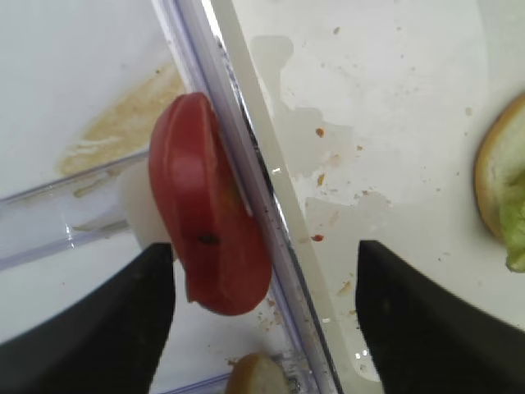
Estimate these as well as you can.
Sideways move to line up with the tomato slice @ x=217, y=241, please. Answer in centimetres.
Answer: left: 1.7
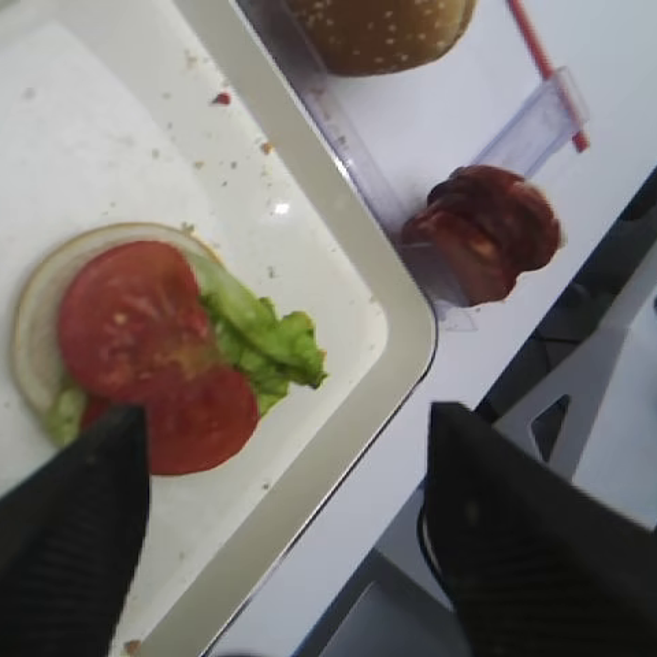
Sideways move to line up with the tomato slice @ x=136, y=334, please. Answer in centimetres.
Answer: left: 5.0
